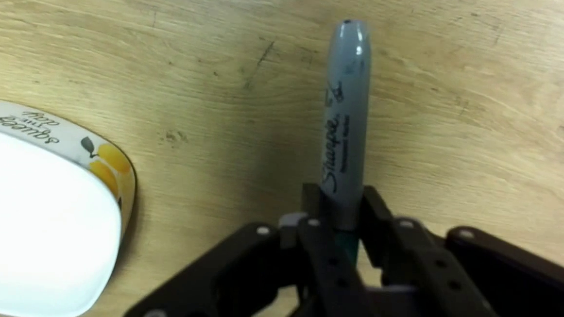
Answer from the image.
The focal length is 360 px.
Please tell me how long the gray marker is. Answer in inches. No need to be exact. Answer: roughly 3 in
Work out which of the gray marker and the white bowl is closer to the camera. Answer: the gray marker
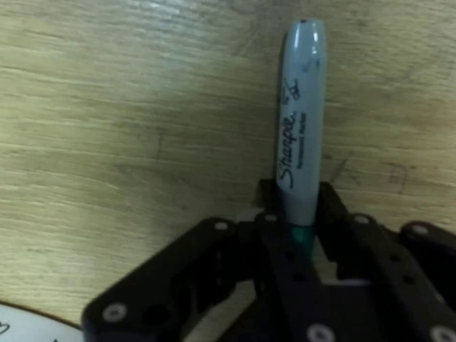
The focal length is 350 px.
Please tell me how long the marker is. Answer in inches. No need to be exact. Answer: roughly 3 in
